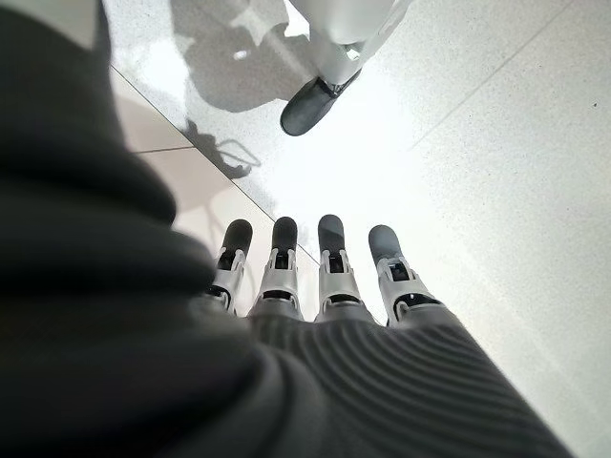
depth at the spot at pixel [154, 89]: 48.1 centimeters.
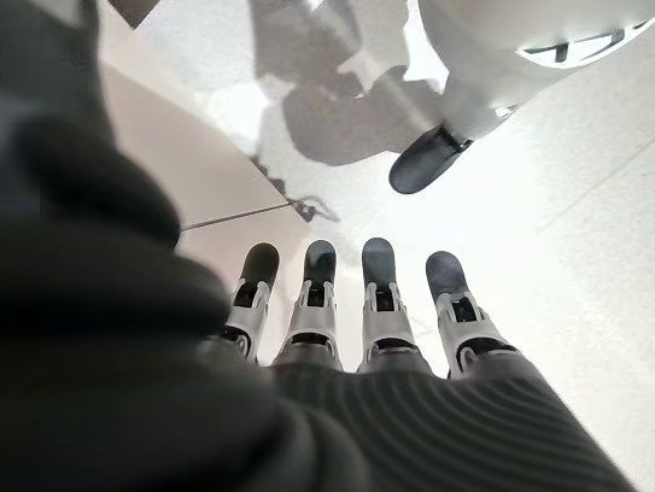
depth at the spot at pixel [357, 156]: 53.7 centimeters.
